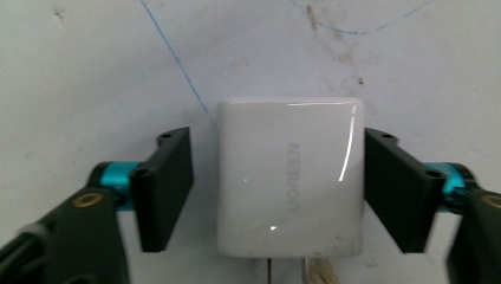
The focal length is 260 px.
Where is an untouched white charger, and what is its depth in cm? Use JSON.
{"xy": [291, 139], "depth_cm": 7.8}
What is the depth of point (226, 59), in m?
0.105
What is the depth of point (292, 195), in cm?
7.7
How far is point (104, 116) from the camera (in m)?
0.105
